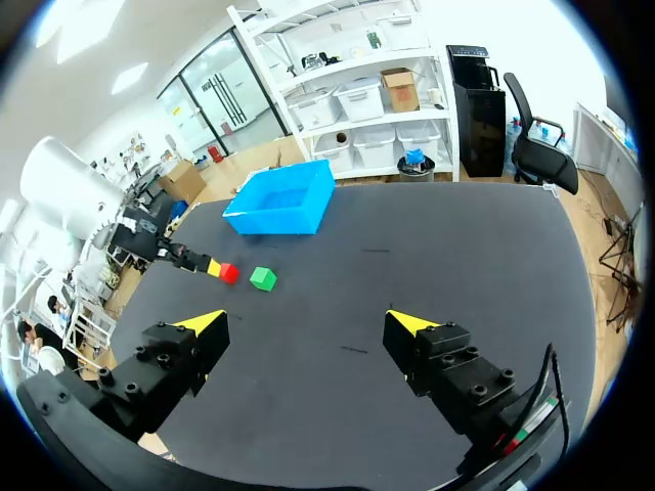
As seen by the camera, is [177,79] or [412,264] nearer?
[412,264]

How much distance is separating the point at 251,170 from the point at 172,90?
10.307ft

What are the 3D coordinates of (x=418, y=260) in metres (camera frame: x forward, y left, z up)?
(0.298, -0.154, -0.032)

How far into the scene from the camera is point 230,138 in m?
3.823

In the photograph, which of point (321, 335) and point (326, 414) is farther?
point (321, 335)

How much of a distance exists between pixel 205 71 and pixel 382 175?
381.6 centimetres

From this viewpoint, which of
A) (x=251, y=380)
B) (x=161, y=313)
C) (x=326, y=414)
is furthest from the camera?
(x=161, y=313)

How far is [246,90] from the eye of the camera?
2.968 metres

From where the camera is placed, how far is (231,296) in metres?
0.392

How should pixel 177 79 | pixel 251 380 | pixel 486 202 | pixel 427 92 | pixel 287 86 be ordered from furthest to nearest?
1. pixel 177 79
2. pixel 287 86
3. pixel 427 92
4. pixel 486 202
5. pixel 251 380

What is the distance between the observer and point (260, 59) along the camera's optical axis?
1173 mm

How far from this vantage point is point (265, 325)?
0.321 meters

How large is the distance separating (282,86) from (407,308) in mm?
1539

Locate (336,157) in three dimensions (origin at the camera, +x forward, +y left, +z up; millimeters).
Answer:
(1552, -156, 621)

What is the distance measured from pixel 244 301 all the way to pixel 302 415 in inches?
9.03

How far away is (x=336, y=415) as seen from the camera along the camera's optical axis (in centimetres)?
19.4

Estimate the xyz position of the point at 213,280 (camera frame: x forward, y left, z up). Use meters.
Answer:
(0.443, 0.229, -0.094)

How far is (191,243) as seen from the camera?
0.603 meters

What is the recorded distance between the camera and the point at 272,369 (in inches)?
10.42

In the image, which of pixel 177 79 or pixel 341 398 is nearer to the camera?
pixel 341 398

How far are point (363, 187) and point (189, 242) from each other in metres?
0.545

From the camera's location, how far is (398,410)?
6.82 inches

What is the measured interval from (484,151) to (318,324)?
1.647 m
